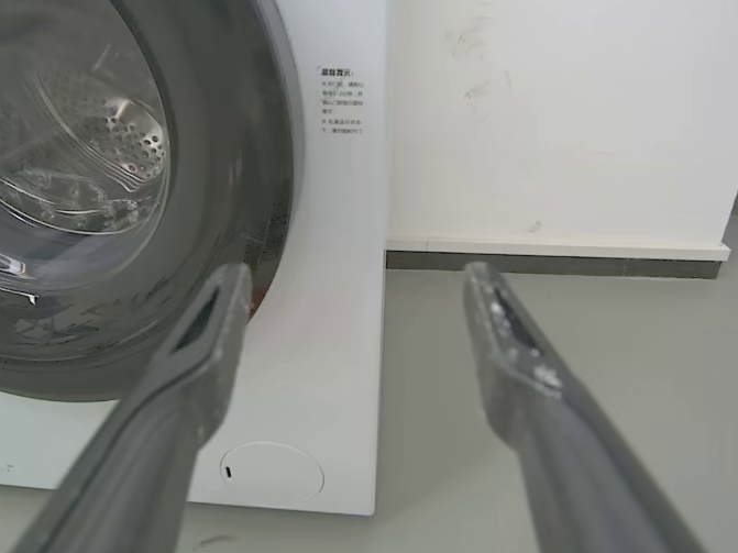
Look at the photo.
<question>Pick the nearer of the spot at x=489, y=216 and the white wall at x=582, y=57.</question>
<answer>It's the white wall at x=582, y=57.</answer>
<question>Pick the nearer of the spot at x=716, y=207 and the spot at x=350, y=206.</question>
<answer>It's the spot at x=350, y=206.</answer>
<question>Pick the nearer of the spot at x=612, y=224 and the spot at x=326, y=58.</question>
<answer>It's the spot at x=326, y=58.</answer>
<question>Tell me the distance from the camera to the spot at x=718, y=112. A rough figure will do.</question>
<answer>Estimated at 95cm.</answer>
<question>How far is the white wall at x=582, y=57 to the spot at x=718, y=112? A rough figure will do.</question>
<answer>27cm</answer>
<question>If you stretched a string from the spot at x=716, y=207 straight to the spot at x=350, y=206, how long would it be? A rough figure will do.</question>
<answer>I get 90cm.</answer>
